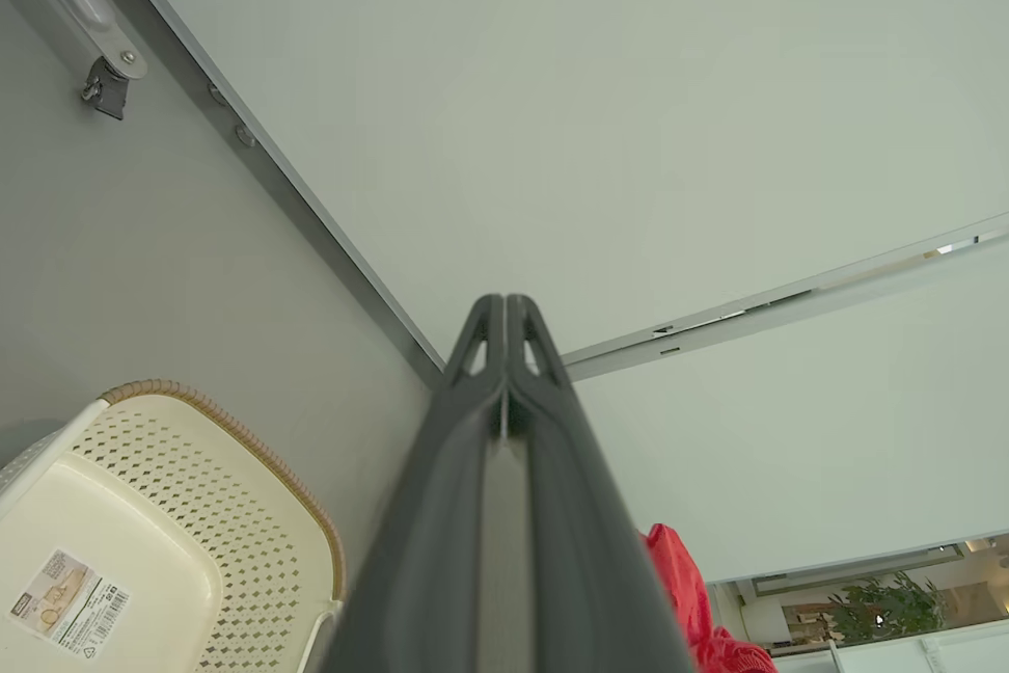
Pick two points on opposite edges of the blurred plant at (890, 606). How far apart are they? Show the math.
True size: about 69.8 cm
Opposite edges: (831, 617), (942, 597)
Size in the image = sqrt((942 - 831)^2 + (617 - 597)^2) = 113 px
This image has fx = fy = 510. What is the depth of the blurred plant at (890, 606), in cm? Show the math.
Distance from the camera = focal length * true size / size in the image = 510 * 69.8 / 113 = 315.0 cm
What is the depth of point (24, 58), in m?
0.52
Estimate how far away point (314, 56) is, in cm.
65.4
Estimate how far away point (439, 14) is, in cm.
61.4
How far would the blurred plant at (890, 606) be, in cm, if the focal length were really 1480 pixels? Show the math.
Distance from the camera = focal length * true size / size in the image = 1480 * 69.8 / 113 = 914.2 cm
